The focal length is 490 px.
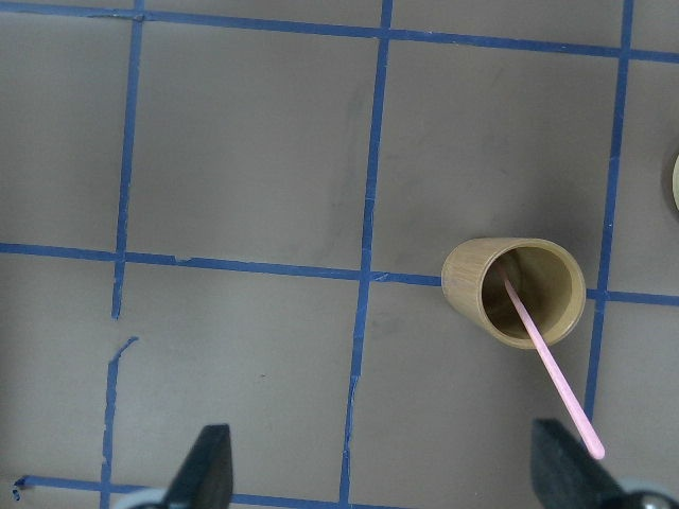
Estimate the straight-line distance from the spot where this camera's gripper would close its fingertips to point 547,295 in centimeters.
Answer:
30.0

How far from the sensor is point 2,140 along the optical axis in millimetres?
487

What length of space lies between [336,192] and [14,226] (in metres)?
0.324

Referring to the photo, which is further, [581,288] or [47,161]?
[47,161]

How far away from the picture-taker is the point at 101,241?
0.491m

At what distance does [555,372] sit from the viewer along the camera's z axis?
1.101ft

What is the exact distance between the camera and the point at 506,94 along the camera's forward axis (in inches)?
18.97

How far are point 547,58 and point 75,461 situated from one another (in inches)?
24.48

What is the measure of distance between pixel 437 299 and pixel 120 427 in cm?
34.6

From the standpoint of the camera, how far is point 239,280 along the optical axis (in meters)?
0.492

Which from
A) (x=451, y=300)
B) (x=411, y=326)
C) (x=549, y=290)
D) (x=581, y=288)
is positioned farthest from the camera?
(x=411, y=326)

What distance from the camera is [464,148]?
1.589 feet

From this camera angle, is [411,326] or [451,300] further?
[411,326]

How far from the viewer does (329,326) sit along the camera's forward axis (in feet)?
1.619

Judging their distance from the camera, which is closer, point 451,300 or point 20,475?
point 451,300

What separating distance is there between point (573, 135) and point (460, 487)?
1.213ft

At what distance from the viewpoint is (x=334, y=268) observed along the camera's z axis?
19.32 inches

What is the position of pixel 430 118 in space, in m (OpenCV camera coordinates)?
(0.087, -0.134, 0.483)

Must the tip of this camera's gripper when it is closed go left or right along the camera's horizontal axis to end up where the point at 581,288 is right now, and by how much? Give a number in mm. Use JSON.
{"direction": "right", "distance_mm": 166}

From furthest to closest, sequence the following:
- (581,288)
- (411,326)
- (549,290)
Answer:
(411,326)
(549,290)
(581,288)

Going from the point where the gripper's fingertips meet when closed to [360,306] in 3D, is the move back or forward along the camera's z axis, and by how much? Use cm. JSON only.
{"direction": "forward", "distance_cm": 33.2}

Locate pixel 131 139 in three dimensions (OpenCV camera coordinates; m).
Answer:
(-0.208, -0.114, 0.486)

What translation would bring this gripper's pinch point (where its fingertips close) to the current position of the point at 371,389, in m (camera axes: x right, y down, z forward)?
(0.019, 0.078, 0.336)

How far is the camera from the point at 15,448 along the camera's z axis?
0.503m

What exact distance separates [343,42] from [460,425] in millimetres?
397

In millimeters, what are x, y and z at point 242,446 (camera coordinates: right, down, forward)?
(-101, 195, 500)

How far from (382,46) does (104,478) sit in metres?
0.517
